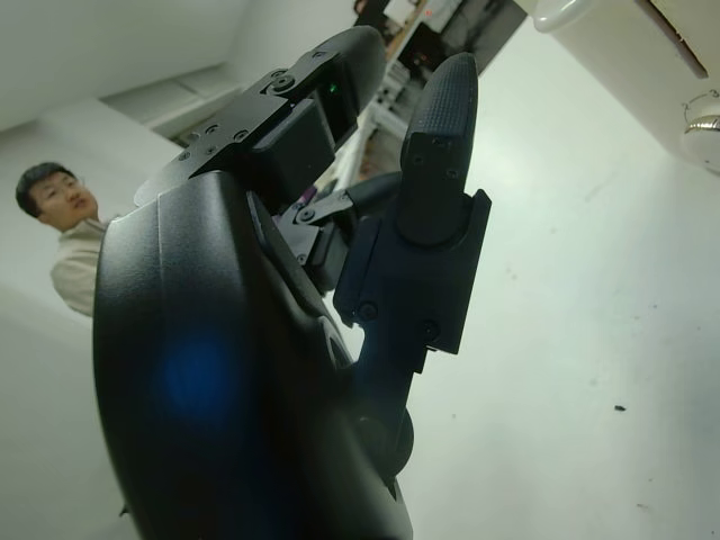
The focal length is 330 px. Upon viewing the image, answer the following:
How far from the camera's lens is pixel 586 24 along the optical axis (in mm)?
126

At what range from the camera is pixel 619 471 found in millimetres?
146

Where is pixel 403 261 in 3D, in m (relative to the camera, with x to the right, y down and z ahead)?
(0.012, 0.000, 0.078)

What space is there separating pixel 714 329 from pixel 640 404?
46 millimetres

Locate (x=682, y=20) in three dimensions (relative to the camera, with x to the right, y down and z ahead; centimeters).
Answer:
(10.5, -7.6, 10.0)

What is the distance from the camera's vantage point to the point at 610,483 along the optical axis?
0.482 feet

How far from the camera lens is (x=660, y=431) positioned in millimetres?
140

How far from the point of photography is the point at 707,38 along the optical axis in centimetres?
10.0

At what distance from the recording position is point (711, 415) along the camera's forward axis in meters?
0.128

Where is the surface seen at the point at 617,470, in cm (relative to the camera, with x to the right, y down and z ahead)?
(12.0, 9.4, 14.7)

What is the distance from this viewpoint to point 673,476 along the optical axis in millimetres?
129

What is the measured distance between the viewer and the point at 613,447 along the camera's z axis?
0.153 metres

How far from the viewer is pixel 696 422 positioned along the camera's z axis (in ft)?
0.429
